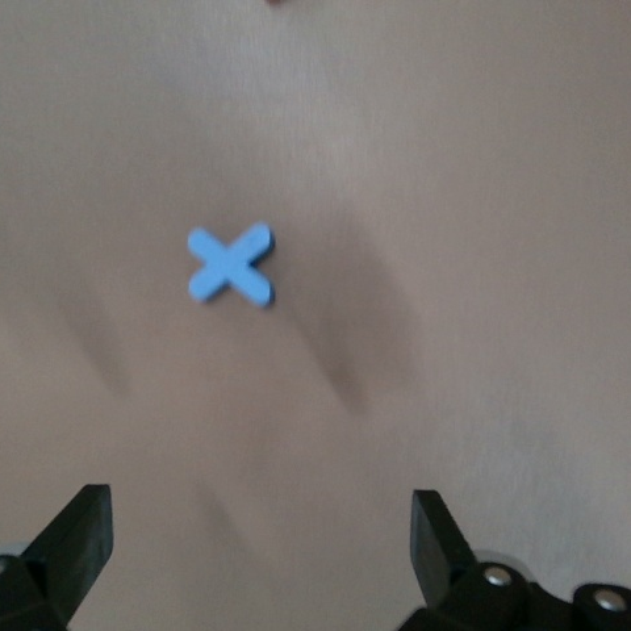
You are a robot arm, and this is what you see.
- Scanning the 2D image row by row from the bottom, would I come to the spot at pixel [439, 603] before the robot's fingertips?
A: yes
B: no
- A
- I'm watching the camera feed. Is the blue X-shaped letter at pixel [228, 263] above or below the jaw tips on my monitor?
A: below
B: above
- B
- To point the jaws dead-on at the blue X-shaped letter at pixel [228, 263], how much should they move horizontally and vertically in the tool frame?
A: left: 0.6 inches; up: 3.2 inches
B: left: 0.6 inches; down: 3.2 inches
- A
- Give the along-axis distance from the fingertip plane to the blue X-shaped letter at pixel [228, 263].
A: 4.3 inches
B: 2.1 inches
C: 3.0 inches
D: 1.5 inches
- D
